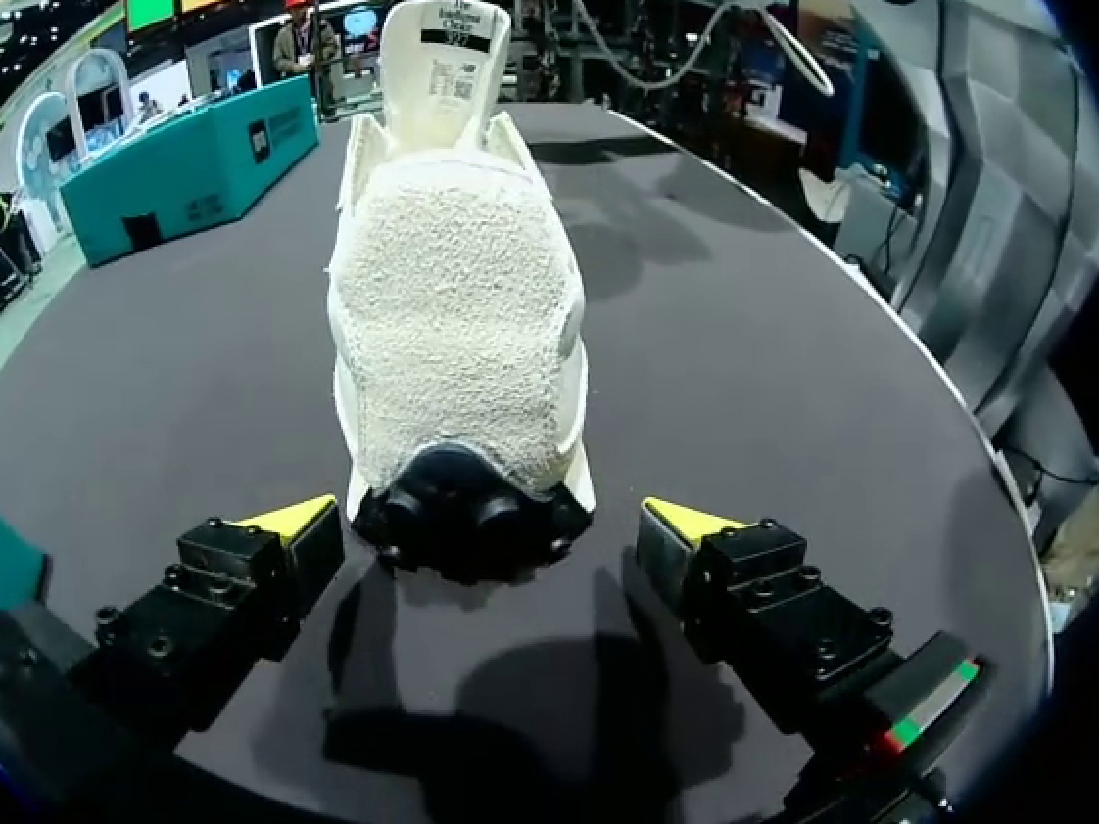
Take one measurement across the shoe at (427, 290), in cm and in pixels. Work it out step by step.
Actual size ≈ 6.9 cm
Edges: (327, 296), (583, 283)
Size in pixels = √((583 − 327)² + (296 − 283)²) = 256 px
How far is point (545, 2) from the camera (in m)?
1.635
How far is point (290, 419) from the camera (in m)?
0.181
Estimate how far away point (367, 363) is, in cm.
10.1
